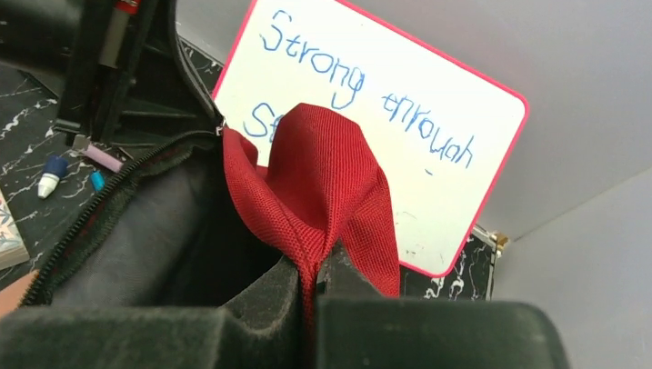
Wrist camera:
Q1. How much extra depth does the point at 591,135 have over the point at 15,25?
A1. 40.9 cm.

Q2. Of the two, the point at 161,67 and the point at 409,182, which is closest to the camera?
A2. The point at 161,67.

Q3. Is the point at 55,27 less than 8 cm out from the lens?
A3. No.

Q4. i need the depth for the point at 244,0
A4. 63.6 cm.

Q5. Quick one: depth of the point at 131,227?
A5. 16.5 cm.

